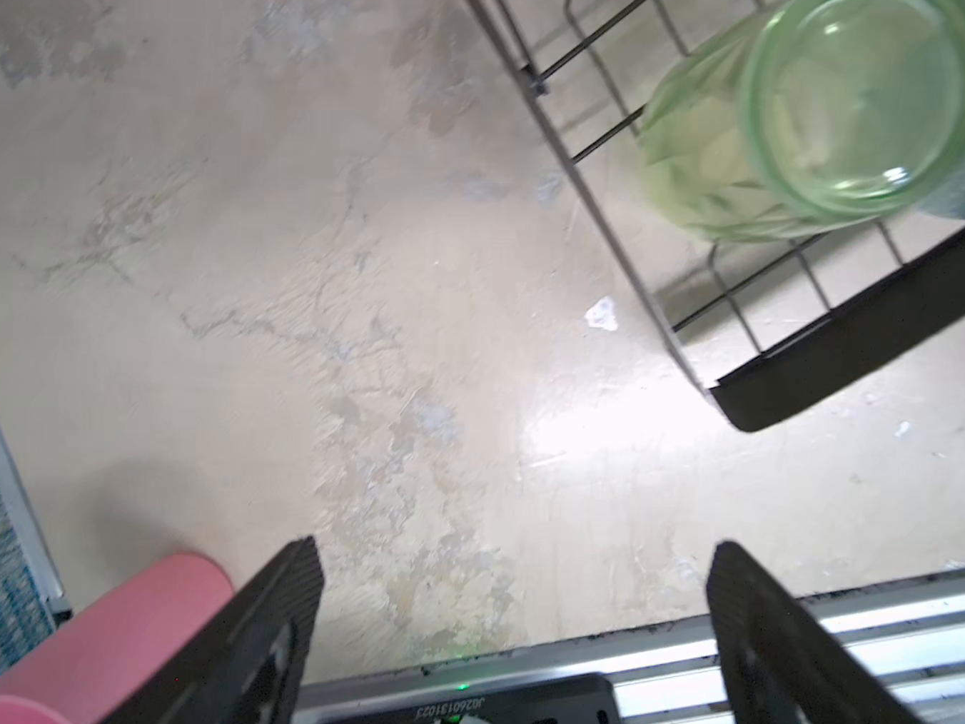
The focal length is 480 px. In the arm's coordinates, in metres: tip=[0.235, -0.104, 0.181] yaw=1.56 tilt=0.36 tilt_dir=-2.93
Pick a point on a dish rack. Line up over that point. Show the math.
Dish rack: at (935, 284)
Where the gripper would land: (530, 356)
Offset right in the image ≈ 0.168 m
Offset up in the image ≈ 0.043 m
Image right, in the arm's axes = (cos(yaw), sin(yaw)) = (cos(1.56), sin(1.56)) = (0.011, 1.000)
Image up, in the arm's axes = (-sin(yaw), cos(yaw)) = (-1.000, 0.011)
Move = offset right × image right + offset up × image up = 0.168 × (0.011, 1.000) + 0.043 × (-1.000, 0.011) = (-0.041, 0.168) m
Goal = tip + move = (0.235, -0.104) + (-0.041, 0.168) = (0.194, 0.064) m
Distance to move = √((-0.041)² + 0.168²) = 0.173 m
Lined up before moving (within 0.02 m)? 0.173 ≥ 0.02, so no
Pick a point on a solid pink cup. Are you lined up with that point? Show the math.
Solid pink cup: at (83, 671)
Where the gripper would land: (530, 356)
Offset right in the image ≈ -0.196 m
Offset up in the image ≈ -0.121 m
Image right, in the arm's axes = (cos(yaw), sin(yaw)) = (cos(1.56), sin(1.56)) = (0.011, 1.000)
Image up, in the arm's axes = (-sin(yaw), cos(yaw)) = (-1.000, 0.011)
Move = offset right × image right + offset up × image up = -0.196 × (0.011, 1.000) + (-0.121) × (-1.000, 0.011) = (0.119, -0.197) m
Goal = tip + move = (0.235, -0.104) + (0.119, -0.197) = (0.354, -0.301) m
Distance to move = √(0.119² + (-0.197)²) = 0.230 m
Lined up (within 0.02 m)? 0.230 ≥ 0.02, so no
